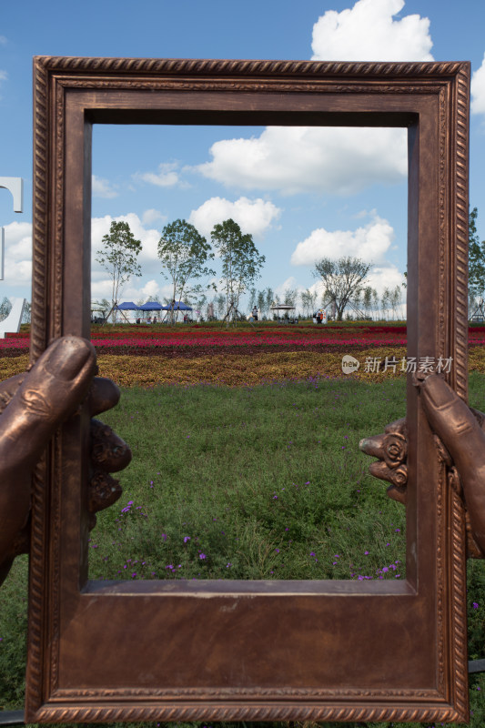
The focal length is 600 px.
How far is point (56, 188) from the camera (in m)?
1.623
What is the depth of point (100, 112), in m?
1.662
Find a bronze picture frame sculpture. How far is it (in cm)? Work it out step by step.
Pixel: (248, 617)
Opposite edges: (248, 717), (253, 62)
Size in the image = √((253 − 248)² + (717 − 62)²) = 655 px
True size ≈ 179.0 cm
Distance = focal length × true size ÷ size in the image = 600 × 179.0 ÷ 655 = 164.0 cm
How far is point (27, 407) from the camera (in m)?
1.498
